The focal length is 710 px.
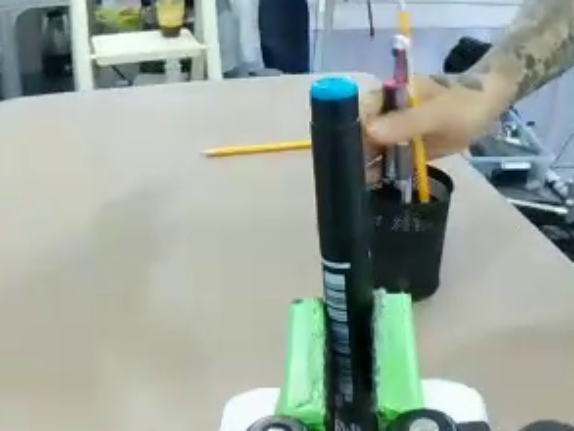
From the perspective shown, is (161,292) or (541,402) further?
(161,292)

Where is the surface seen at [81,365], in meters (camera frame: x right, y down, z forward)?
(-0.157, 0.114, 0.520)

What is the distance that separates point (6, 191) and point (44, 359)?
30.0 cm

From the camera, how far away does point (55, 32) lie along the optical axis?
2.566 m

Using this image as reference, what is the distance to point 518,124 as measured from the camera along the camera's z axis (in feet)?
9.517

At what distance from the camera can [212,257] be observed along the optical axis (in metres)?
0.656

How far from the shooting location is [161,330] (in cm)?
56.0

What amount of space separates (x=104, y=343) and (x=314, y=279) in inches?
7.63

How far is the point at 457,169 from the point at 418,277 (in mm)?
271

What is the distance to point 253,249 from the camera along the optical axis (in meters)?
0.671

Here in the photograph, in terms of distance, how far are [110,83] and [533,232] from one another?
245.5 cm

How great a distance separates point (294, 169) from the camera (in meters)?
0.817

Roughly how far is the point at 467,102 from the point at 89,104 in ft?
1.985

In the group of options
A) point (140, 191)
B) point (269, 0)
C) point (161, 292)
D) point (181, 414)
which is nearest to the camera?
point (181, 414)

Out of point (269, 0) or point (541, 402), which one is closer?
point (541, 402)

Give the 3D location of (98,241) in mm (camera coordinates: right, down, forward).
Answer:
(-182, 26, 671)

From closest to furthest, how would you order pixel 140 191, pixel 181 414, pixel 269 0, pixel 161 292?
pixel 181 414 → pixel 161 292 → pixel 140 191 → pixel 269 0

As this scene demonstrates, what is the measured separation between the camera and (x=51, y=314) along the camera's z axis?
572 millimetres

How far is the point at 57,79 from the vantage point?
2677mm

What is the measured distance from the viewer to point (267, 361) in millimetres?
531

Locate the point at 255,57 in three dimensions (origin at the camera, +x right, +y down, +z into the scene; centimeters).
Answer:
(-17.4, -83.9, 373.3)

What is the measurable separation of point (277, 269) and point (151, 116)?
398 mm
